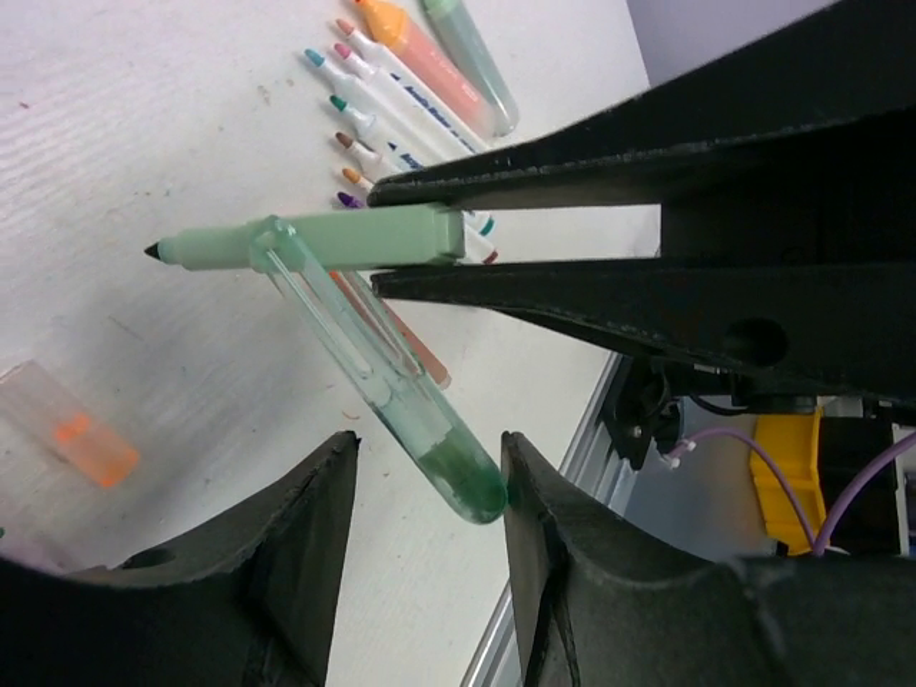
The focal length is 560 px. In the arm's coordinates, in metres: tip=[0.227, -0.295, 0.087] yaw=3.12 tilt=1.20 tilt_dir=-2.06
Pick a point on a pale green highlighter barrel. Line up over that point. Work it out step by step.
Pale green highlighter barrel: pixel (338, 239)
Where the gripper would land: (266, 436)
Gap right in the picture ≈ -0.038 m, after correcting for the viewing angle (in raw pixels, the point is right of the landing spot)
Gap up in the picture ≈ 0.043 m
Picture right, in the arm's axes = (cos(yaw), sin(yaw)) = (cos(3.12), sin(3.12)) = (-1.000, 0.022)
Picture up, in the arm's axes = (-sin(yaw), cos(yaw)) = (-0.022, -1.000)
Move = gap right * picture right + gap up * picture up = -0.038 * (-1.000, 0.022) + 0.043 * (-0.022, -1.000) = (0.037, -0.044) m
Target = tip + move = (0.227, -0.295) + (0.037, -0.044) = (0.264, -0.339) m
Distance to move = sqrt(0.037^2 + (-0.044)^2) = 0.057 m
Lined up to begin with (within 0.02 m)? 0.057 >= 0.02, so no
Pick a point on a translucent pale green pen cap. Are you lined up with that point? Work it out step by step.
Translucent pale green pen cap: pixel (390, 391)
Where the gripper would land: (266, 436)
Gap right in the picture ≈ -0.031 m, after correcting for the viewing angle (in raw pixels, the point is right of the landing spot)
Gap up in the picture ≈ 0.010 m
Picture right, in the arm's axes = (cos(yaw), sin(yaw)) = (cos(3.12), sin(3.12)) = (-1.000, 0.022)
Picture up, in the arm's axes = (-sin(yaw), cos(yaw)) = (-0.022, -1.000)
Move = gap right * picture right + gap up * picture up = -0.031 * (-1.000, 0.022) + 0.010 * (-0.022, -1.000) = (0.031, -0.011) m
Target = tip + move = (0.227, -0.295) + (0.031, -0.011) = (0.258, -0.306) m
Distance to move = sqrt(0.031^2 + (-0.011)^2) = 0.033 m
Lined up (within 0.02 m)? 0.033 >= 0.02, so no
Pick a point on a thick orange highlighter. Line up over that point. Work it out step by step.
Thick orange highlighter: pixel (415, 50)
Where the gripper would land: (266, 436)
Gap right in the picture ≈ 0.058 m
Gap up in the picture ≈ 0.179 m
Picture right, in the arm's axes = (cos(yaw), sin(yaw)) = (cos(3.12), sin(3.12)) = (-1.000, 0.022)
Picture up, in the arm's axes = (-sin(yaw), cos(yaw)) = (-0.022, -1.000)
Move = gap right * picture right + gap up * picture up = 0.058 * (-1.000, 0.022) + 0.179 * (-0.022, -1.000) = (-0.062, -0.178) m
Target = tip + move = (0.227, -0.295) + (-0.062, -0.178) = (0.165, -0.473) m
Distance to move = sqrt((-0.062)^2 + (-0.178)^2) = 0.188 m
Lined up to begin with (within 0.02 m)? 0.188 >= 0.02, so no
